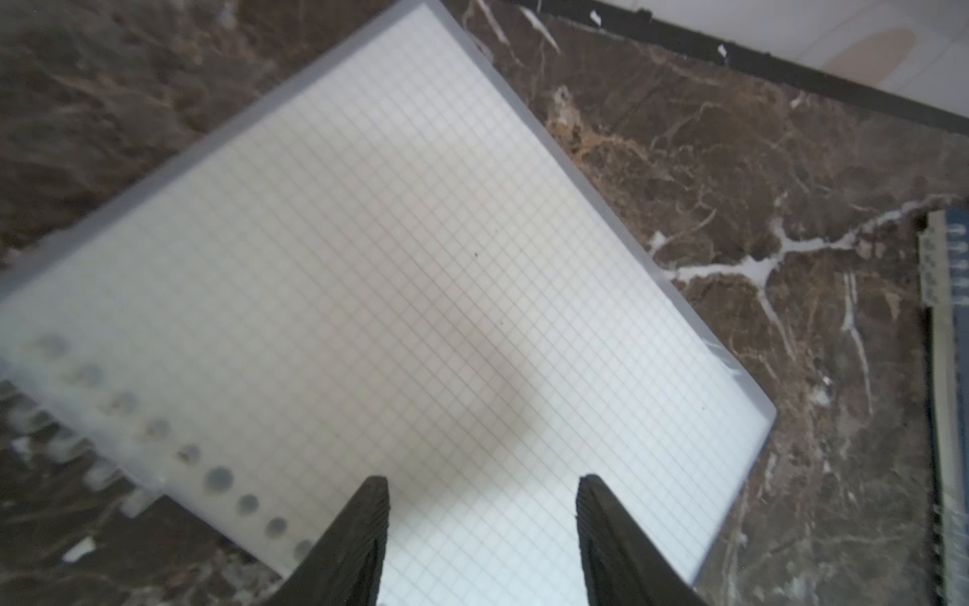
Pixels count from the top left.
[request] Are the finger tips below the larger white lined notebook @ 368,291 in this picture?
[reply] Yes
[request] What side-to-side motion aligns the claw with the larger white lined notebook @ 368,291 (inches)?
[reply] Left: 1.4 inches
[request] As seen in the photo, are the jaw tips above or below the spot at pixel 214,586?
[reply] Above
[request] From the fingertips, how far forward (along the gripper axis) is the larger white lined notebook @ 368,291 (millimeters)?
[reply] Roughly 37 millimeters
